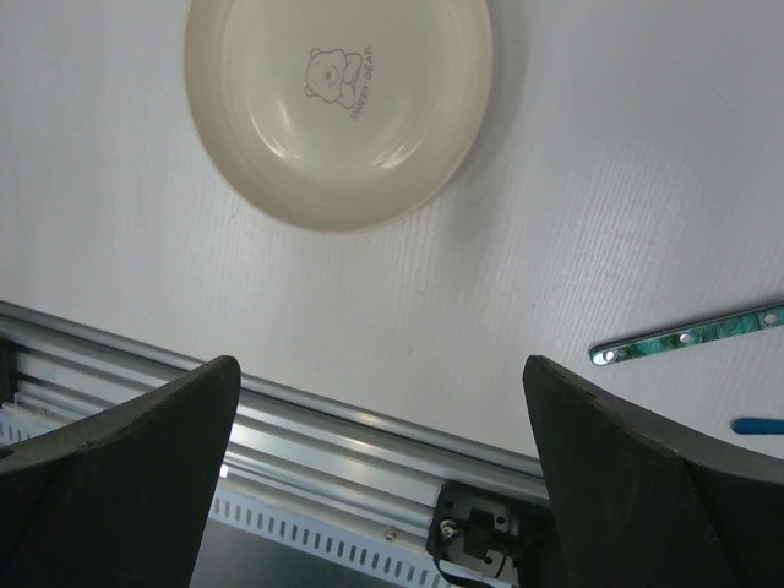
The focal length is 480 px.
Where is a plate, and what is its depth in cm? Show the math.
Location: (338, 109)
Edge pixels: (192, 115), (482, 115)
Size in the image = 482 − 192 = 290 px
Physical size ≈ 19.0 cm
Distance = focal length × physical size ÷ size in the image = 480 × 19.0 ÷ 290 = 31.4 cm
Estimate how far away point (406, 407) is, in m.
0.370
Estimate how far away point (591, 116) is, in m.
0.285
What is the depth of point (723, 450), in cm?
8.0
